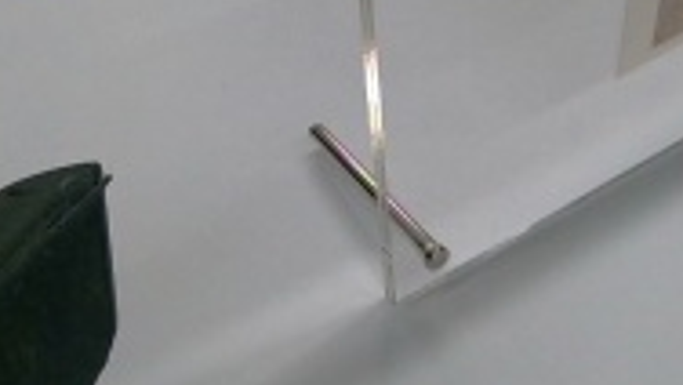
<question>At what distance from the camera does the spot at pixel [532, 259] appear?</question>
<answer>23.7 cm.</answer>
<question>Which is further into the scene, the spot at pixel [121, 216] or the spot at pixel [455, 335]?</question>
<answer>The spot at pixel [121, 216].</answer>
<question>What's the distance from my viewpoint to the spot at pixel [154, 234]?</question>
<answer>25.0 cm.</answer>
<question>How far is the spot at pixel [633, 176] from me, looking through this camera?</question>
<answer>25.8 cm.</answer>
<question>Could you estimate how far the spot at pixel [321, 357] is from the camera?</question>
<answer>21.9 cm.</answer>
